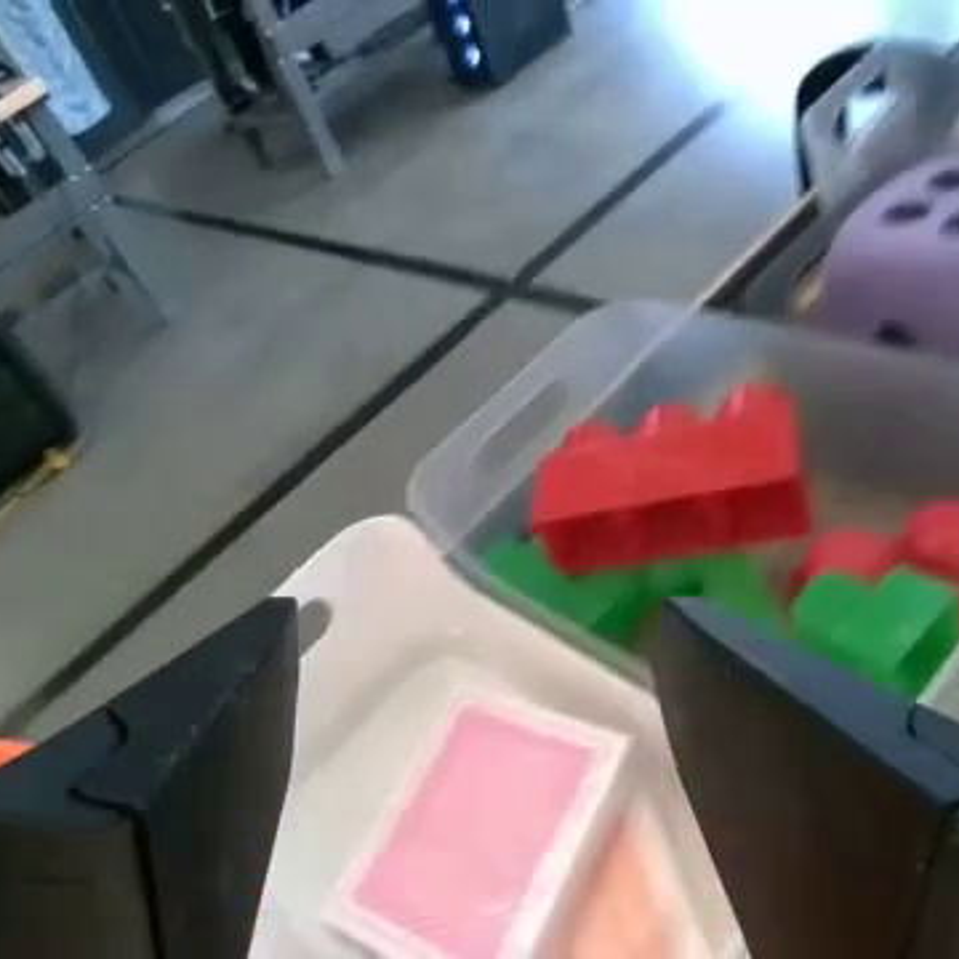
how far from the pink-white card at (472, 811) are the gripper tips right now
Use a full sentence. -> The pink-white card at (472, 811) sits 192 mm from the gripper's fingertips.
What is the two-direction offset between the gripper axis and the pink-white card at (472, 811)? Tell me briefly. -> Shift 10 mm to the right and 139 mm down.
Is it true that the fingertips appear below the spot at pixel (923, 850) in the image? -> No.
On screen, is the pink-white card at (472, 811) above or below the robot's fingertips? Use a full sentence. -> In the image, the pink-white card at (472, 811) is below the robot's fingertips.
